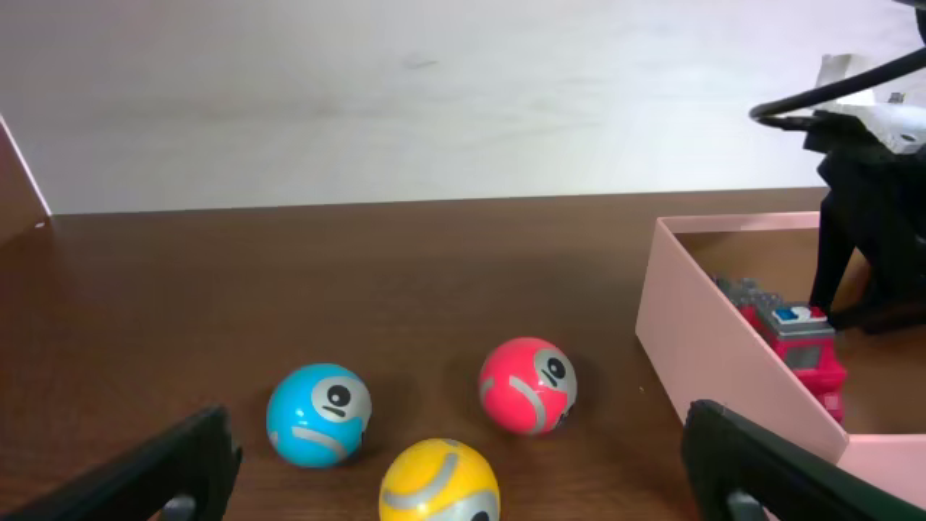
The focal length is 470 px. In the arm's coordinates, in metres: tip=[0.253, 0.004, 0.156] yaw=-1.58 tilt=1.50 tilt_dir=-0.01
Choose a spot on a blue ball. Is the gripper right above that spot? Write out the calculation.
Blue ball: pixel (320, 407)
Going straight down, the gripper lands: below the image
Gap right in the image ≈ -0.080 m
Gap up in the image ≈ 0.113 m
Image right, in the arm's axes = (cos(yaw), sin(yaw)) = (cos(-1.58), sin(-1.58)) = (-0.009, -1.000)
Image up, in the arm's axes = (-sin(yaw), cos(yaw)) = (1.000, -0.009)
Move = gap right × image right + gap up × image up = -0.080 × (-0.009, -1.000) + 0.113 × (1.000, -0.009) = (0.114, 0.079) m
Target = tip + move = (0.253, 0.004) + (0.114, 0.079) = (0.367, 0.083) m
Distance to move = √(0.114² + 0.079²) = 0.139 m
Lined up (within 0.02 m)? 0.139 ≥ 0.02, so no
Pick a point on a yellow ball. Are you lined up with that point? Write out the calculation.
Yellow ball: pixel (439, 486)
Going straight down, the gripper lands: below the image
Gap right in the image ≈ -0.014 m
Gap up in the image ≈ 0.065 m
Image right, in the arm's axes = (cos(yaw), sin(yaw)) = (cos(-1.58), sin(-1.58)) = (-0.009, -1.000)
Image up, in the arm's axes = (-sin(yaw), cos(yaw)) = (1.000, -0.009)
Move = gap right × image right + gap up × image up = -0.014 × (-0.009, -1.000) + 0.065 × (1.000, -0.009) = (0.065, 0.013) m
Target = tip + move = (0.253, 0.004) + (0.065, 0.013) = (0.318, 0.017) m
Distance to move = √(0.065² + 0.013²) = 0.066 m
Lined up (within 0.02 m)? 0.066 ≥ 0.02, so no
